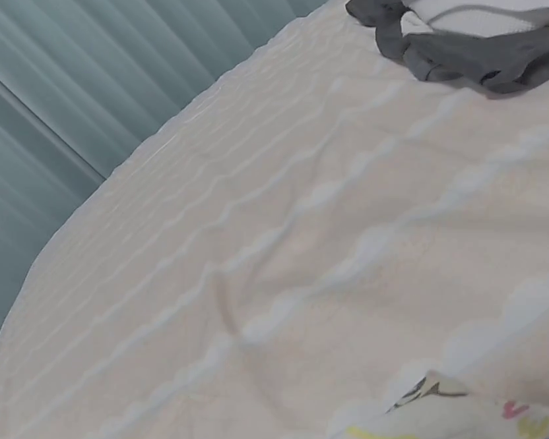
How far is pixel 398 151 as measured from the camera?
0.23 metres

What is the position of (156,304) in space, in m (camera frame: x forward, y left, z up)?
(0.281, 0.104, -0.072)

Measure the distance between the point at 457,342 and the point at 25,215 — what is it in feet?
5.16

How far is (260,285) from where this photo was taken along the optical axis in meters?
0.21

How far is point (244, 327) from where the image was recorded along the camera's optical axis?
19.3 centimetres

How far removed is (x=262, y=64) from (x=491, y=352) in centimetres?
77.8

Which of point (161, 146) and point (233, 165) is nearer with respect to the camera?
point (233, 165)

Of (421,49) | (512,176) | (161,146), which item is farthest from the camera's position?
(161,146)

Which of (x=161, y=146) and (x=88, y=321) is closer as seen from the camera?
(x=88, y=321)

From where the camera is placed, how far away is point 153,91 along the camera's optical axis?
48.63 inches

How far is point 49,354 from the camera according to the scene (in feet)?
1.24

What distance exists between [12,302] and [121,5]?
4.459 ft

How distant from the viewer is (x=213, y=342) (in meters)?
0.20

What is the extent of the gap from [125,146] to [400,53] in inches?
46.77

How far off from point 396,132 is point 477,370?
183 mm

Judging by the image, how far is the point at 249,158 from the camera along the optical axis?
1.256 ft

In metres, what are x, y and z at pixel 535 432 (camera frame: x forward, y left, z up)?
(0.074, -0.081, -0.060)

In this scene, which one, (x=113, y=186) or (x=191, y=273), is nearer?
(x=191, y=273)

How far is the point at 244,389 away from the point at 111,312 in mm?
233

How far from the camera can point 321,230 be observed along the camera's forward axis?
21.6 centimetres

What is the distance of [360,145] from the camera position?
26.1cm

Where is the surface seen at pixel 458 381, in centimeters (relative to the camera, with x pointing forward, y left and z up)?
(9.8, -6.3, -5.2)

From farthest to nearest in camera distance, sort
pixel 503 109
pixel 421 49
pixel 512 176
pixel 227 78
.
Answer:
1. pixel 227 78
2. pixel 421 49
3. pixel 503 109
4. pixel 512 176
